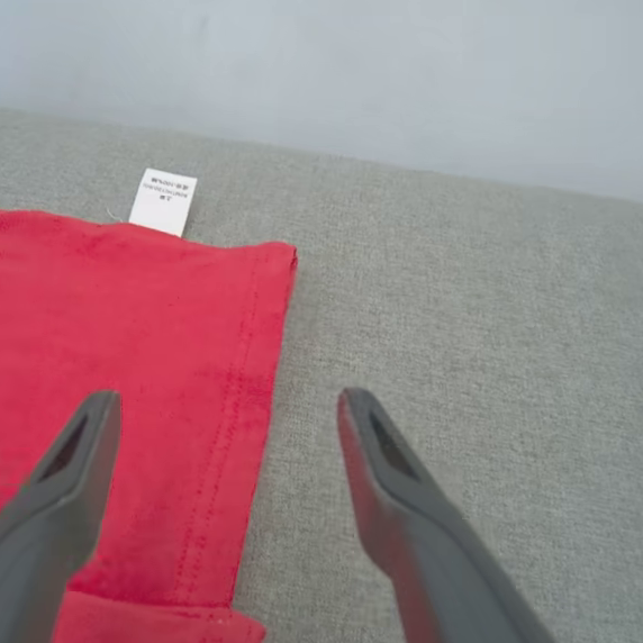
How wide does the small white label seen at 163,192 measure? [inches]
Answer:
Roughly 1.0 inches.
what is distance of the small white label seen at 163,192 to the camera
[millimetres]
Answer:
The camera is 260 millimetres from the small white label seen at 163,192.
